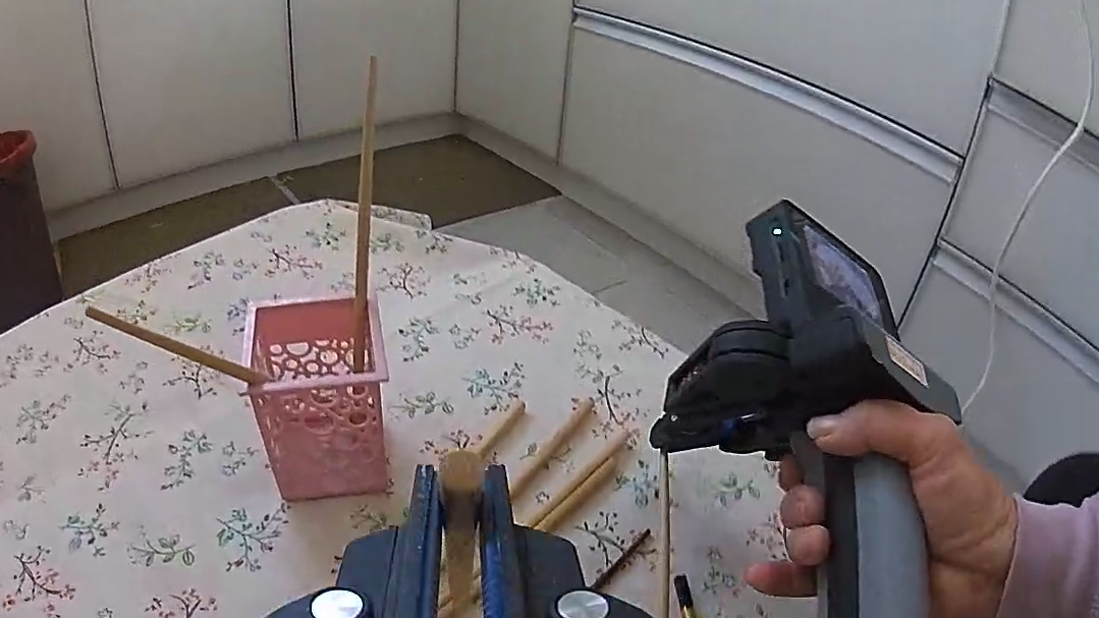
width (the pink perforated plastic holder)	69 mm
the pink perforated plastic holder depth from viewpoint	329 mm
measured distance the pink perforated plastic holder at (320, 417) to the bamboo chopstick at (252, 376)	47 mm
